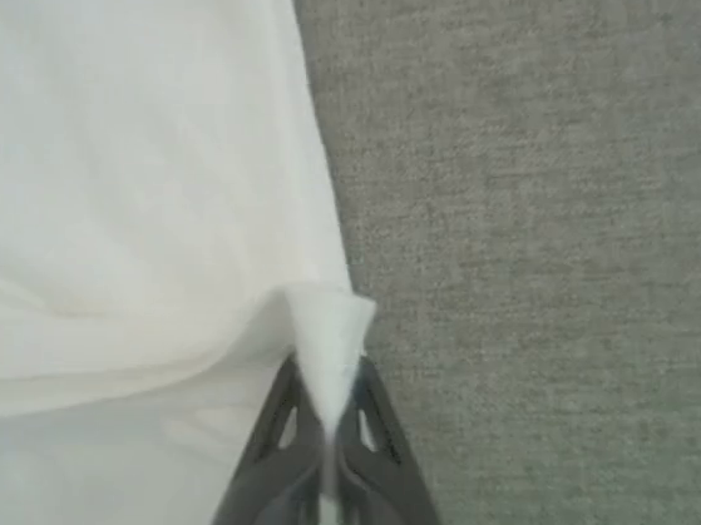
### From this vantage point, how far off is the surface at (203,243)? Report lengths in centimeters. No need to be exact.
~12 cm

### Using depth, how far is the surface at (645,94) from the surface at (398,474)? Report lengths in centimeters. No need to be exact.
~8 cm

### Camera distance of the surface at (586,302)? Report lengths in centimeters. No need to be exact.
~11 cm

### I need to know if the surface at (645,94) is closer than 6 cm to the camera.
No

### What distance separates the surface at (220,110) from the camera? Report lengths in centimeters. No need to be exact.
~12 cm

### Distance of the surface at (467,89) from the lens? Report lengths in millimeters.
~119 mm

